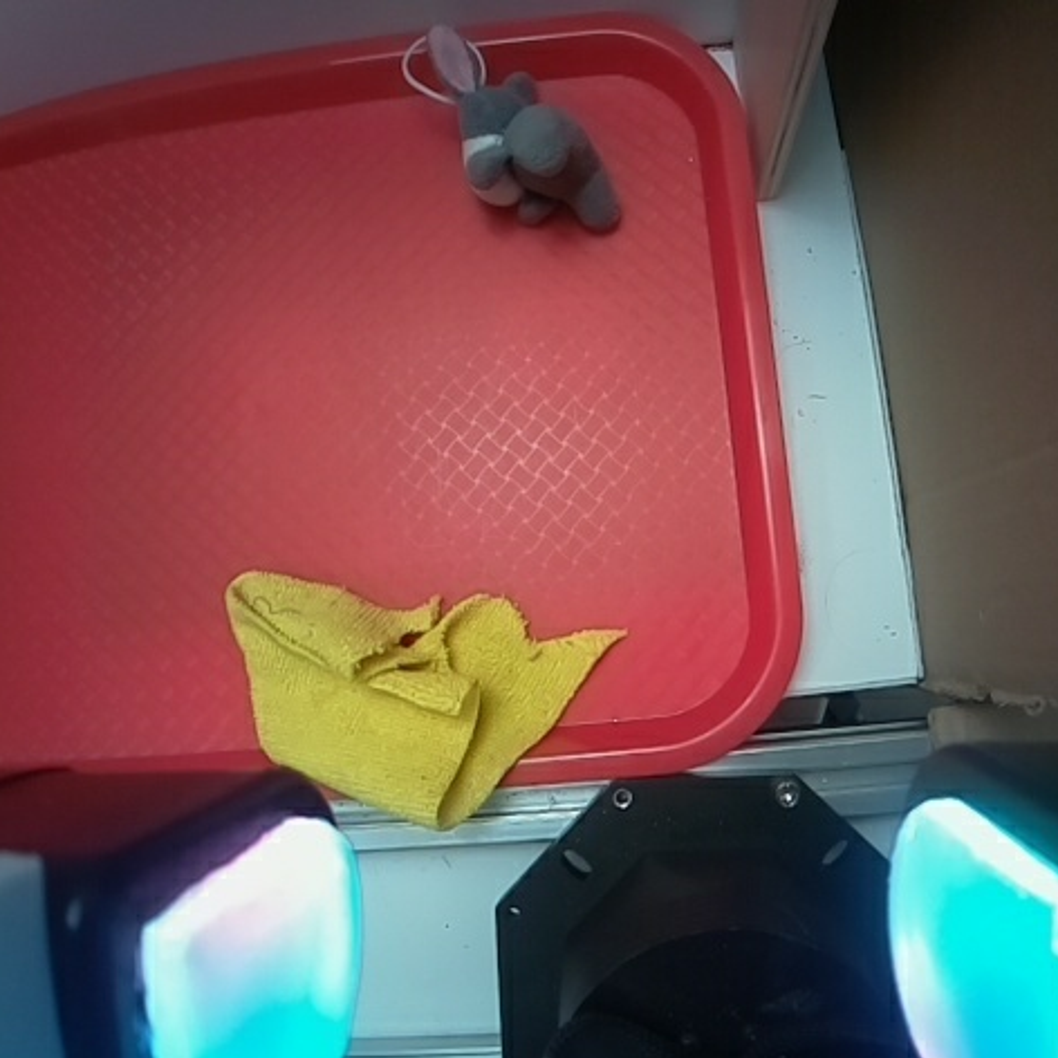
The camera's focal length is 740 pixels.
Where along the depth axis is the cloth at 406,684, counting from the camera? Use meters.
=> Around 0.294 m
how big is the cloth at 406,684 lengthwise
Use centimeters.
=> Around 13.2 cm
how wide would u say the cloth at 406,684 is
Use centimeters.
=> Around 8.6 cm
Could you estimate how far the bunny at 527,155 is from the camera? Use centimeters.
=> Around 27.8 cm
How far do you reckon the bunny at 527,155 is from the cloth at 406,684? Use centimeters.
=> Around 21.1 cm
